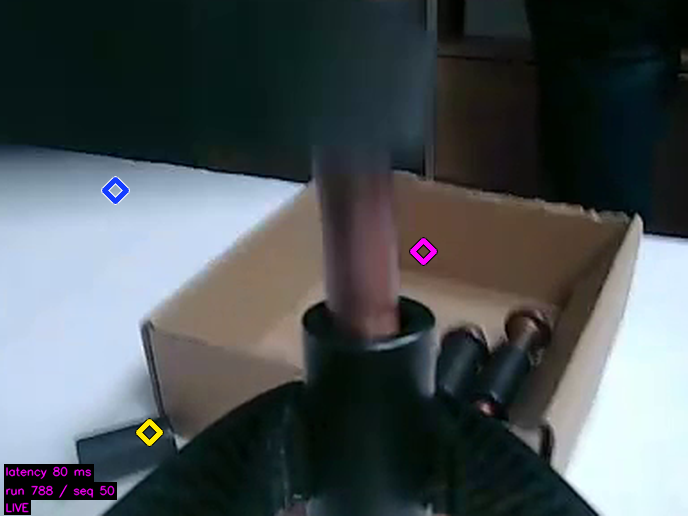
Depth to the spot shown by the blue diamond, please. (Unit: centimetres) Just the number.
53.2
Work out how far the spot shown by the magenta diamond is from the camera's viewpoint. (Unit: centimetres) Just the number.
40.9
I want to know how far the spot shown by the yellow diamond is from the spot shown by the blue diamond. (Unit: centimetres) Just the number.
26.5
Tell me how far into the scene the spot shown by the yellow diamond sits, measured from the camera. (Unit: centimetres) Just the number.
30.1
